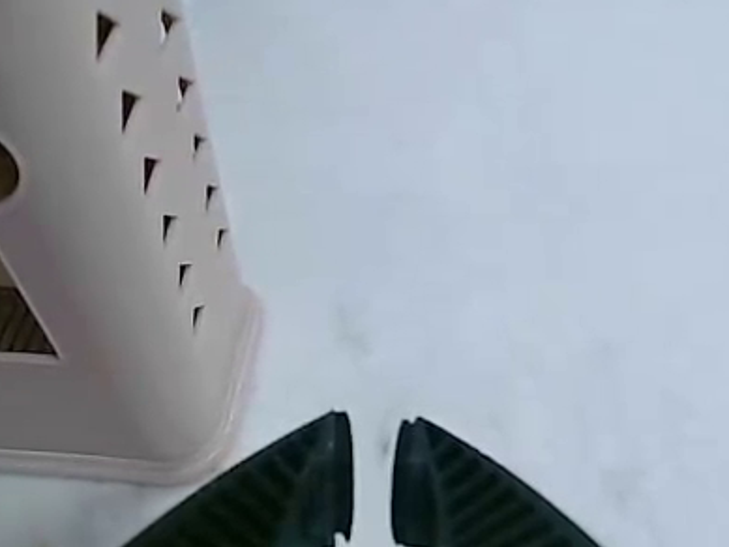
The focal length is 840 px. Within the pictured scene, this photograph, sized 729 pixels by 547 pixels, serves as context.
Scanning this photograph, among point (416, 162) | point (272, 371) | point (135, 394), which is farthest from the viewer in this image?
point (416, 162)

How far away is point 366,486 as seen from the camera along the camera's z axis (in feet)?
0.752

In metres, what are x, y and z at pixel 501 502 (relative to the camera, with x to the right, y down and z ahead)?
(0.019, 0.032, 0.114)

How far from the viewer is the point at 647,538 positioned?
0.216 metres

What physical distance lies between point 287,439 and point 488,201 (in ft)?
0.609

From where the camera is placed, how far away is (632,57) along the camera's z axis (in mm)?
351

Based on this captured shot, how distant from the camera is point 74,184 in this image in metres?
0.151

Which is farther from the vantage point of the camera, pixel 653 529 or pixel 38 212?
pixel 653 529

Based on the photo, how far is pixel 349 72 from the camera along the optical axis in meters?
0.354

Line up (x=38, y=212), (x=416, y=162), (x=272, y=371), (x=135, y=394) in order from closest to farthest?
(x=38, y=212)
(x=135, y=394)
(x=272, y=371)
(x=416, y=162)

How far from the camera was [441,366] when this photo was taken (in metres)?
0.255

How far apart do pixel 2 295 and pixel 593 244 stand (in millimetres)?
185

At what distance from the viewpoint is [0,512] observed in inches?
9.01

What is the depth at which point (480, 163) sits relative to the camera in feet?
1.030

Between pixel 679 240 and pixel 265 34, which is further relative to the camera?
pixel 265 34

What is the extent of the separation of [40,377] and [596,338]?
0.159 m

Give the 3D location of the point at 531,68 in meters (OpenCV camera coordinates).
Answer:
(0.069, -0.084, 0.349)

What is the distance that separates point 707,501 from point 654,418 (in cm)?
2.7

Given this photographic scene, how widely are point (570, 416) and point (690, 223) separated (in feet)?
0.303

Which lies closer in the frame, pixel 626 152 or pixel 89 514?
pixel 89 514

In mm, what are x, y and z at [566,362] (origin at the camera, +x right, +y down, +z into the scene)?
(62, 27, 254)

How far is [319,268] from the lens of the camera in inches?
11.17

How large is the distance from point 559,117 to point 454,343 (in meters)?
0.118
